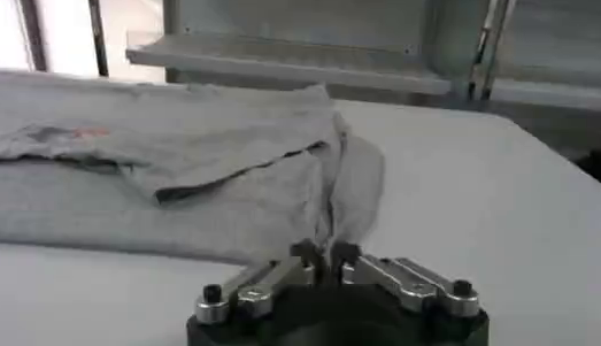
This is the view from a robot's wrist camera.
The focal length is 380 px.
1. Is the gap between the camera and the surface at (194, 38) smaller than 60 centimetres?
no
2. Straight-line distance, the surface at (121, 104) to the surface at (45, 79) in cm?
approx. 15.0 centimetres
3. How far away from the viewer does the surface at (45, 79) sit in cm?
approx. 52.0 centimetres
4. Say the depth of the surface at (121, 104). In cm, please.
approx. 45.8 centimetres
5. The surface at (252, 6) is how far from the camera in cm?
approx. 133.7 centimetres
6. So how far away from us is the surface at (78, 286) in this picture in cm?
approx. 19.6 centimetres
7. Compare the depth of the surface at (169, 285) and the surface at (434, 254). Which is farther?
the surface at (434, 254)
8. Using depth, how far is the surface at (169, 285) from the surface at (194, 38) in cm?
approx. 121.1 centimetres
